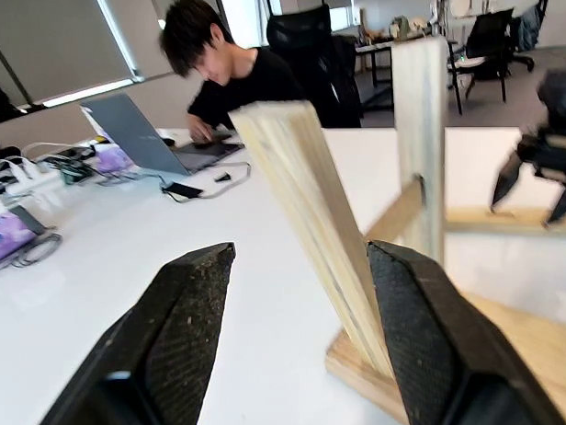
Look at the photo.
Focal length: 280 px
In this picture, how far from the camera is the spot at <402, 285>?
7 cm.
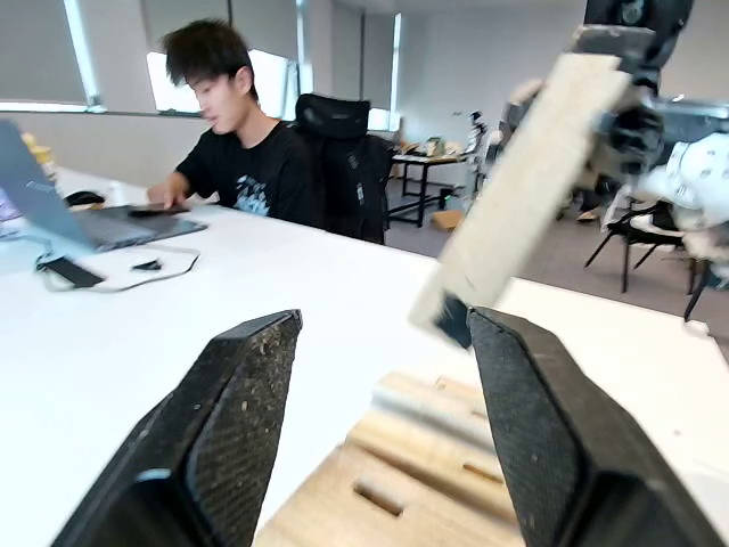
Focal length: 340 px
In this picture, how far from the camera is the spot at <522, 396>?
7 cm.
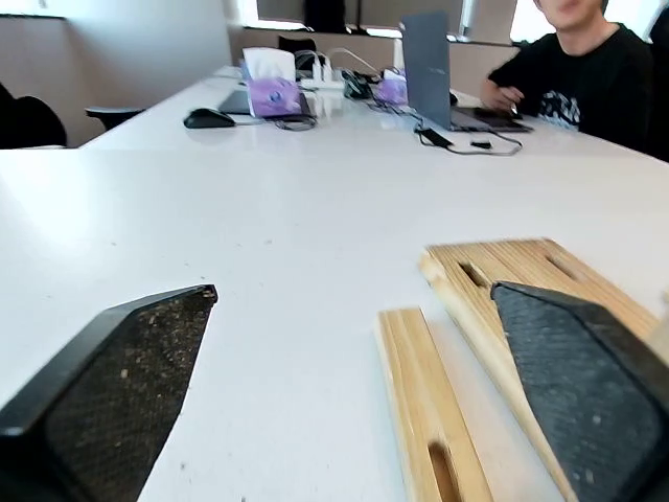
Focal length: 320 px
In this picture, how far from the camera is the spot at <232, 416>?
19 cm.
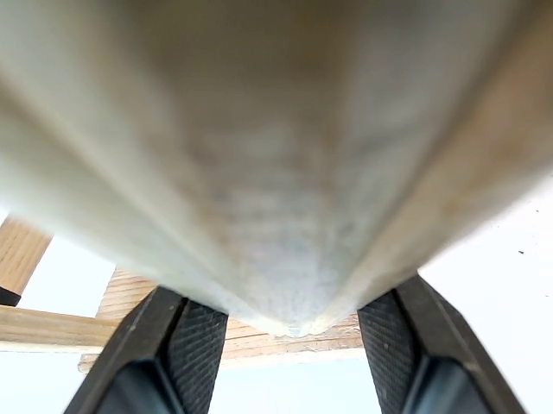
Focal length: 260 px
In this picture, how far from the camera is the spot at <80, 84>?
3 cm.
